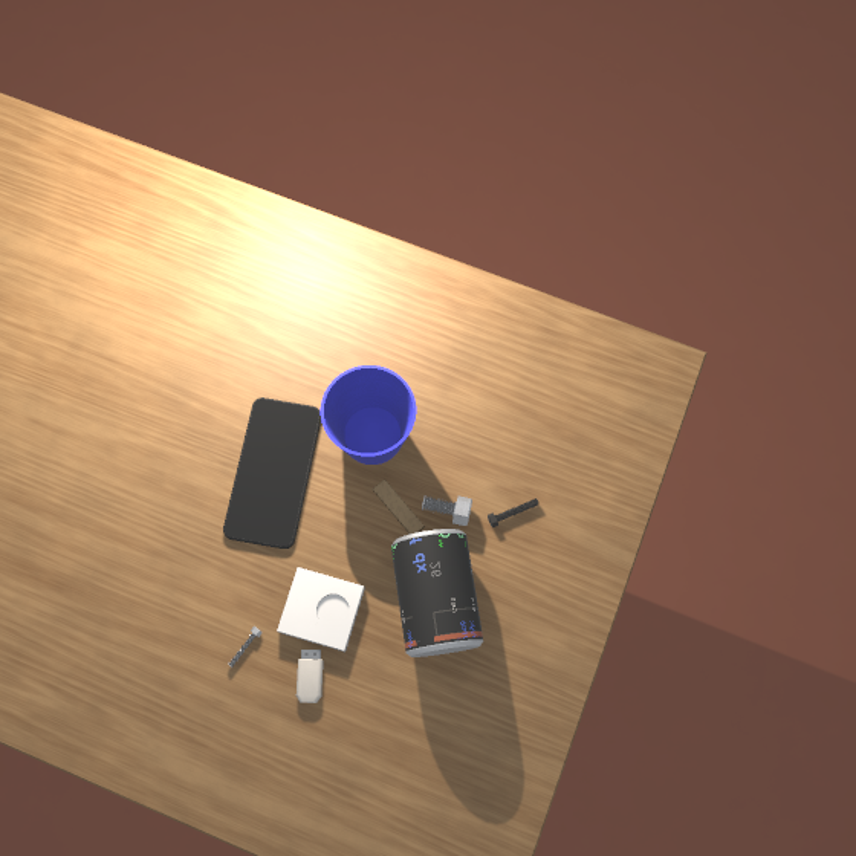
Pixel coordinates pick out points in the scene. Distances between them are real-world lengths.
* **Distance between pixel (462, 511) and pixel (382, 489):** 8.5 centimetres
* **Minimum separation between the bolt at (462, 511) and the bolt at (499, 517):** 1.8 centimetres
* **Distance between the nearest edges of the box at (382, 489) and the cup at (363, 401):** 1.7 centimetres
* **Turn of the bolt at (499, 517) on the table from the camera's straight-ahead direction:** 66°
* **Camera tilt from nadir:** 17°
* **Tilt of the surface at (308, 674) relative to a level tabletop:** 2°
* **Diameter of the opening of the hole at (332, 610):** 3.2 centimetres
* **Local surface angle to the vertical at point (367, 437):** 90°
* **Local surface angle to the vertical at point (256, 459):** 90°
